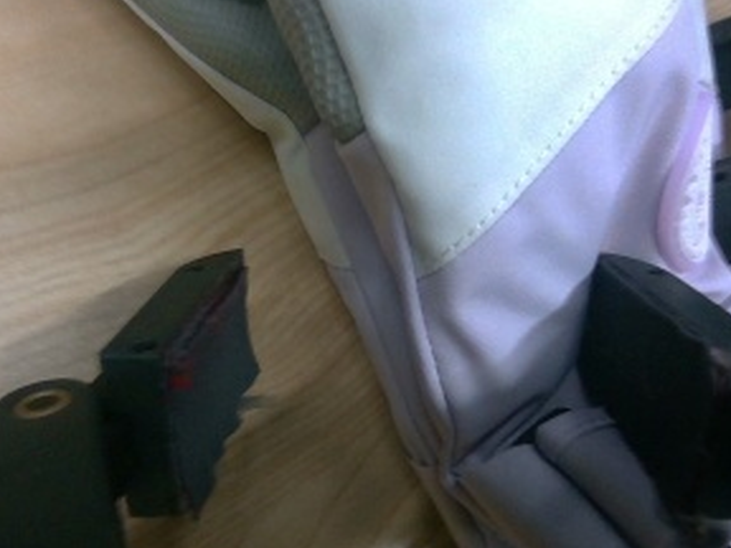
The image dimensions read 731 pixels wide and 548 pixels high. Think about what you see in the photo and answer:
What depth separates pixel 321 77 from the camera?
8.2 cm

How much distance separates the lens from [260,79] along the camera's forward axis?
9.5cm

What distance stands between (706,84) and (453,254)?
0.060 m

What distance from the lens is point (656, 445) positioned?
0.076 m

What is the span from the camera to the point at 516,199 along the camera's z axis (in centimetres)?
8.5

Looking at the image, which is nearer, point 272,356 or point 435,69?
point 435,69

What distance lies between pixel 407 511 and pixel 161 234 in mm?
76

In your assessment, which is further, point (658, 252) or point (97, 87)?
point (97, 87)

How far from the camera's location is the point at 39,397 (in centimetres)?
6.7

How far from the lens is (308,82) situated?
84mm

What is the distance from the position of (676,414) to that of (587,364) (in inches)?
0.88

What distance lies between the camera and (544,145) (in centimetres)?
8.6

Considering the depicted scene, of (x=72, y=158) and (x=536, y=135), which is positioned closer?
(x=536, y=135)

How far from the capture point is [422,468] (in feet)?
0.340

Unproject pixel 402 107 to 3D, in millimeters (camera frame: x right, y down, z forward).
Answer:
(5, -24, 80)

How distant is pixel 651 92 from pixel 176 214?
9.3 cm

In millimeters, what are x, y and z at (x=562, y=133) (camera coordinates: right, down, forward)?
(31, -22, 87)

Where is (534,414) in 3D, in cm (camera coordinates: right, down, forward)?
(2.9, 2.4, 9.4)

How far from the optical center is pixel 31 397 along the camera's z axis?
67 millimetres

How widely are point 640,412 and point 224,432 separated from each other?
0.202ft

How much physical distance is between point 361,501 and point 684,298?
7.0cm
